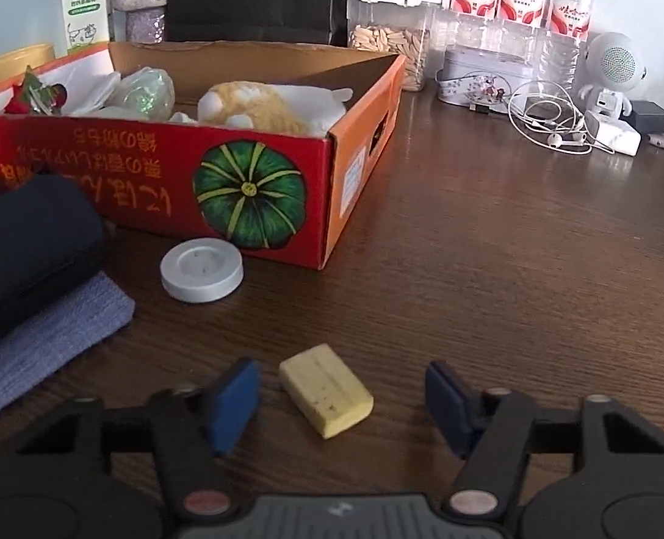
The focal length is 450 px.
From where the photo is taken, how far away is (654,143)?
1.580 feet

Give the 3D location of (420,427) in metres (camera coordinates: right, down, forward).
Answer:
(0.033, 0.059, 0.161)

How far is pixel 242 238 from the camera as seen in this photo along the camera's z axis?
0.229m

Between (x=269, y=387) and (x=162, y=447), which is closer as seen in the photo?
(x=162, y=447)

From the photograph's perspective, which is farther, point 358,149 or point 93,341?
point 358,149

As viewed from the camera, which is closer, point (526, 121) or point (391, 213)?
point (391, 213)

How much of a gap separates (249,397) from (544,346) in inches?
5.64

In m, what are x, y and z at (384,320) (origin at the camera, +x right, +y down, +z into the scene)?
(0.024, 0.023, 0.206)

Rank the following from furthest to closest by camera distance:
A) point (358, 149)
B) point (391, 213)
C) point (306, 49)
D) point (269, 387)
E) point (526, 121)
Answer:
1. point (526, 121)
2. point (306, 49)
3. point (391, 213)
4. point (358, 149)
5. point (269, 387)

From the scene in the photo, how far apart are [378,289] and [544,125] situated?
0.355 m

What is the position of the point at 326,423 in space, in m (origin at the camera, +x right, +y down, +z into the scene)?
(-0.002, 0.053, 0.149)

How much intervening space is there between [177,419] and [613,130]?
518mm

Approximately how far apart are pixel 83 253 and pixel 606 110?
2.000 feet

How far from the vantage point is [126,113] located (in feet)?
0.993

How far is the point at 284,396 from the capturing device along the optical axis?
17.0cm

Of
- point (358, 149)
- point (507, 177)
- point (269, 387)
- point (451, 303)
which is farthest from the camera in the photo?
point (507, 177)

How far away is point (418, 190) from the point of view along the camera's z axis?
309 millimetres

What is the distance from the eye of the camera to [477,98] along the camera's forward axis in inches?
18.88

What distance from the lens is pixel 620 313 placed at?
215mm

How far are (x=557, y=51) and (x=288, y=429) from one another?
56.9cm

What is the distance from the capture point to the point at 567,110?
47.8 centimetres

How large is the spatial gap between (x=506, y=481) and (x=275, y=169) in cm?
16.5

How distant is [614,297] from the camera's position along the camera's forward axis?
225mm
